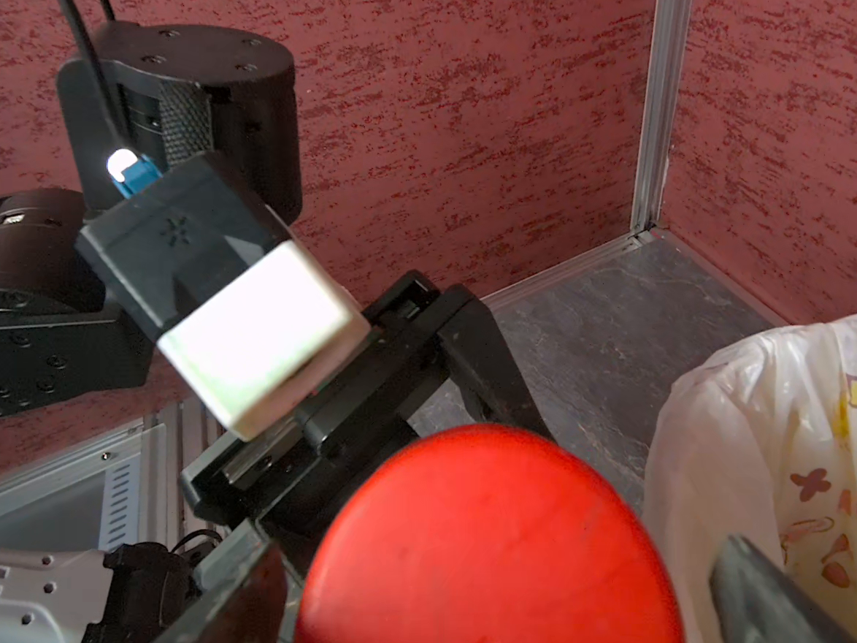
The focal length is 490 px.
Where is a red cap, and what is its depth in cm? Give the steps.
Location: (490, 611)
Opposite edges: (306, 583), (669, 583)
Apparent span = 669 − 306 = 363 px
Actual span ≈ 6.1 cm
Distance = focal length × actual span ÷ apparent span = 490 × 6.1 ÷ 363 = 8.2 cm
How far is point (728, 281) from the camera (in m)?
0.731
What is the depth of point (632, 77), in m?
0.705
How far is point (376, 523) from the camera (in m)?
0.086
